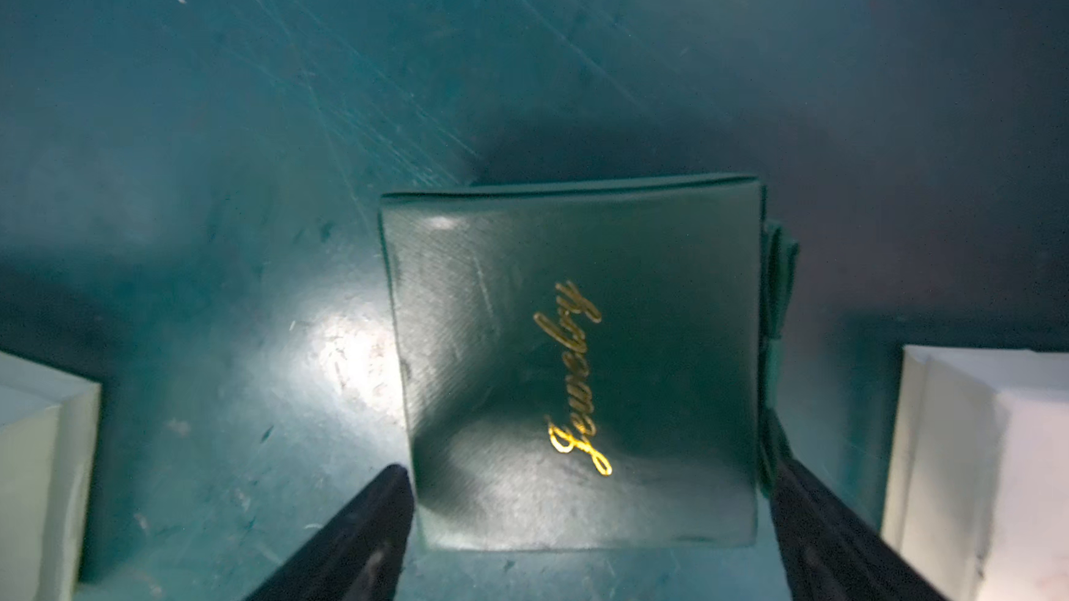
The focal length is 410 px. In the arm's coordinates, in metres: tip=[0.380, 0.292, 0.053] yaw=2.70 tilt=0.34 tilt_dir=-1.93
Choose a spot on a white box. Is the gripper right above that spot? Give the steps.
White box: pixel (1028, 498)
Going straight down, the gripper lands at: (603, 497)
Offset right in the image ≈ 0.099 m
Offset up in the image ≈ 0.001 m
Image right, in the arm's axes = (cos(yaw), sin(yaw)) = (cos(2.70), sin(2.70)) = (-0.904, 0.427)
Image up, in the arm's axes = (-sin(yaw), cos(yaw)) = (-0.427, -0.904)
Move = offset right * image right + offset up * image up = 0.099 * (-0.904, 0.427) + 0.001 * (-0.427, -0.904) = (-0.090, 0.041) m
New position = tip + move = (0.380, 0.292) + (-0.090, 0.041) = (0.290, 0.333) m
Length of the move = sqrt((-0.090)^2 + 0.041^2) = 0.099 m
Lined up (within 0.02 m)? 0.099 >= 0.02, so no
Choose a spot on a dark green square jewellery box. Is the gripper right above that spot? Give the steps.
Dark green square jewellery box: pixel (584, 302)
Going straight down, the gripper lands at: (603, 497)
Offset right in the image ≈ -0.004 m
Offset up in the image ≈ 0.044 m
Image right, in the arm's axes = (cos(yaw), sin(yaw)) = (cos(2.70), sin(2.70)) = (-0.904, 0.427)
Image up, in the arm's axes = (-sin(yaw), cos(yaw)) = (-0.427, -0.904)
Move = offset right * image right + offset up * image up = -0.004 * (-0.904, 0.427) + 0.044 * (-0.427, -0.904) = (-0.015, -0.041) m
New position = tip + move = (0.380, 0.292) + (-0.015, -0.041) = (0.365, 0.251) m
Length of the move = sqrt((-0.015)^2 + (-0.041)^2) = 0.044 m
Lined up (within 0.02 m)? 0.044 >= 0.02, so no
